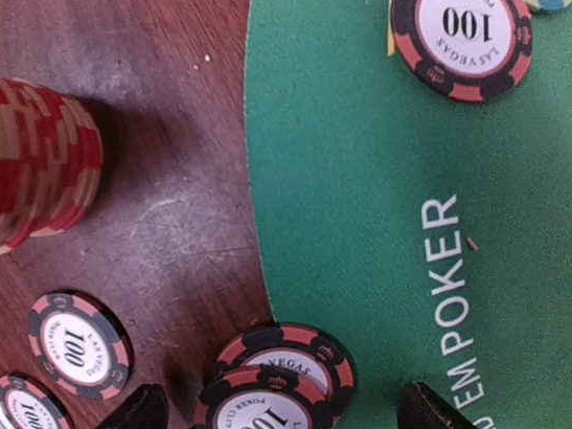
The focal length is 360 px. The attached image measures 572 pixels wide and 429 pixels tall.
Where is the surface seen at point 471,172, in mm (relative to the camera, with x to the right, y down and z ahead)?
(49, -11, 84)

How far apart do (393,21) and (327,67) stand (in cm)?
2.1

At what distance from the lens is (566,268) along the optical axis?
88 millimetres

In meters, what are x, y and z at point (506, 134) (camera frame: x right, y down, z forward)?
(0.060, -0.022, 0.082)

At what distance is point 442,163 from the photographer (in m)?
0.084

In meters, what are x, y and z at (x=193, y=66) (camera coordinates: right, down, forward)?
(-0.023, -0.038, 0.084)

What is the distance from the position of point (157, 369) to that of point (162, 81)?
0.084 metres

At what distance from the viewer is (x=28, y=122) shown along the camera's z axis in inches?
2.14

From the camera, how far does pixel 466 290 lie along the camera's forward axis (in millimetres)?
89

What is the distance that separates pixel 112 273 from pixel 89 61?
62 millimetres

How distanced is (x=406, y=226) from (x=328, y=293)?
26mm

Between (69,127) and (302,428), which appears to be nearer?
(69,127)

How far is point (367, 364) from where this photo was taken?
0.305 ft

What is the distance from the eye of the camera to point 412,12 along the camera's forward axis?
0.242 feet

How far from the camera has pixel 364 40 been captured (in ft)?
0.262

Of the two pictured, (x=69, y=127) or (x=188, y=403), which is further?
(x=188, y=403)

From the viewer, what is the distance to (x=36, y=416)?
0.101m

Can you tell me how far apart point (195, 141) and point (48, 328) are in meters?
0.078

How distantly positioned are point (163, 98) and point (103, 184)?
0.029m

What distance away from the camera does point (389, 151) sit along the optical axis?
8.4 cm
